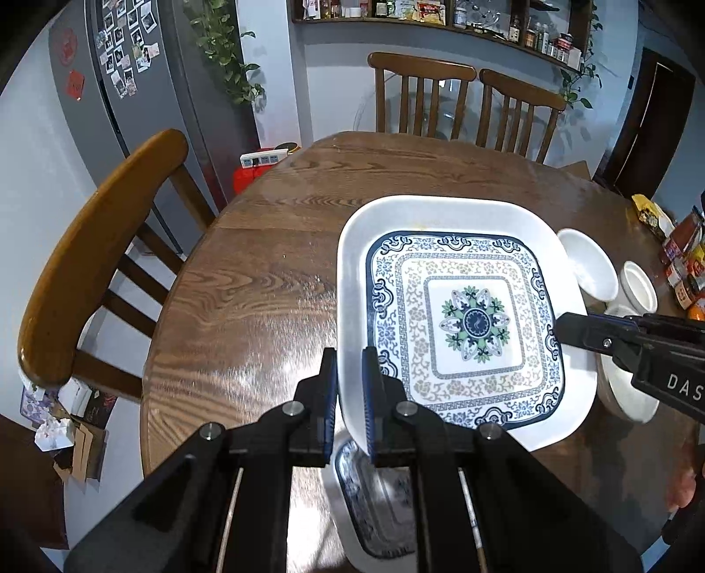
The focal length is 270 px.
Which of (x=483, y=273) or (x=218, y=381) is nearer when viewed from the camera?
(x=483, y=273)

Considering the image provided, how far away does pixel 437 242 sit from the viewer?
16.4 centimetres

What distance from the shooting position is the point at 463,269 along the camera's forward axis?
0.153 metres

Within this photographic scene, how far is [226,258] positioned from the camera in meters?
0.316

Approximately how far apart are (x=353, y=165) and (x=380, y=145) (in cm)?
10.2

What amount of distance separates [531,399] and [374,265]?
0.124 m

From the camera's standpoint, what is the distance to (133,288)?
4.041 ft

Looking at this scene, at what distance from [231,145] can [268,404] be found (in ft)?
3.953

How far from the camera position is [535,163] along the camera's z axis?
18.85 inches

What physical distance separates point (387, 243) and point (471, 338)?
75 millimetres

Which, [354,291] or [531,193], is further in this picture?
[531,193]

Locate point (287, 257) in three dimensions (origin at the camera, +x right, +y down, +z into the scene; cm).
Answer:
(-8.0, -3.6, 31.4)

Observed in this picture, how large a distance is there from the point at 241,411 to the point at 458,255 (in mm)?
219

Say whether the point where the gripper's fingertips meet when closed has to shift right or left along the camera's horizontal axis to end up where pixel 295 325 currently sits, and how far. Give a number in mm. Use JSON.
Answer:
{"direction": "left", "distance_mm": 57}

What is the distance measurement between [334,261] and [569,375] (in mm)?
258

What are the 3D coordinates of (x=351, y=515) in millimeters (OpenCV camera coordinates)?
(-2, 182, 159)

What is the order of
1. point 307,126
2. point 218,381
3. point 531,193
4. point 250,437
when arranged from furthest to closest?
point 307,126
point 531,193
point 218,381
point 250,437

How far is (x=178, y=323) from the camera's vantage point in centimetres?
26.2

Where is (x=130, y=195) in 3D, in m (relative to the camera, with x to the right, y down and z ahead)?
(-0.327, -0.135, 0.276)

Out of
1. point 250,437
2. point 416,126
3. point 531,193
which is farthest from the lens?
point 416,126

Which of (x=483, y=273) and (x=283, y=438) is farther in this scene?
(x=483, y=273)

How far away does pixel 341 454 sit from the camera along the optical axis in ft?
0.624

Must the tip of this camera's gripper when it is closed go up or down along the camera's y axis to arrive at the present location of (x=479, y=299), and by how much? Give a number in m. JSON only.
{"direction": "up", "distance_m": 0.028}

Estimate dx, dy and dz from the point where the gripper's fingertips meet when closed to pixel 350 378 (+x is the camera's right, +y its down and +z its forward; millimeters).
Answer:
(-1, 8, -7)

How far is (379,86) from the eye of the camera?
0.864 meters

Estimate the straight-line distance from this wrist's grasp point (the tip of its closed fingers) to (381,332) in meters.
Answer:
0.021

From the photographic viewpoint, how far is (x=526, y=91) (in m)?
0.745
